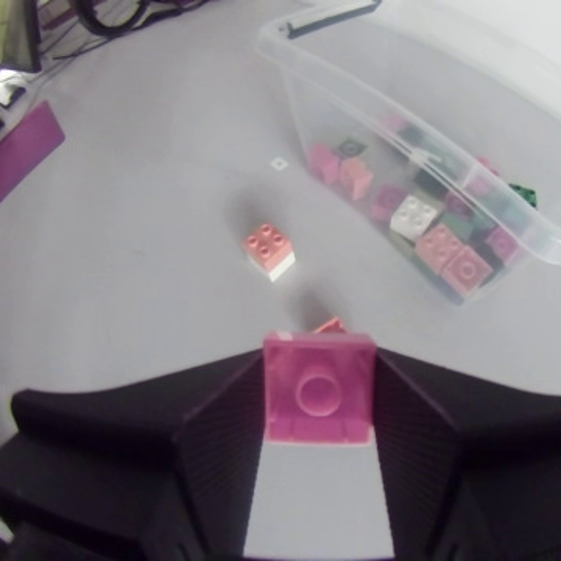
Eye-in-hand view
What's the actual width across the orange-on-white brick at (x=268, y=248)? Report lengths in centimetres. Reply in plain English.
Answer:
To fit around the orange-on-white brick at (x=268, y=248), the fingers should spread 4.6 centimetres.
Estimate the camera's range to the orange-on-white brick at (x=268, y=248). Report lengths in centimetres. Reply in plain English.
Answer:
The depth of the orange-on-white brick at (x=268, y=248) is 30.6 centimetres.
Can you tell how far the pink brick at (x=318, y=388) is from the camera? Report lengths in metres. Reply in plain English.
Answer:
The range from the camera to the pink brick at (x=318, y=388) is 0.096 metres.
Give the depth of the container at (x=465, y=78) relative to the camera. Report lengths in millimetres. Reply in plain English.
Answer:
The container at (x=465, y=78) sits 301 millimetres from the camera.
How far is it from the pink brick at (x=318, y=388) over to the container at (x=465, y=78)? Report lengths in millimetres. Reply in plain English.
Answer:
A straight line from the pink brick at (x=318, y=388) to the container at (x=465, y=78) would be 333 millimetres long.
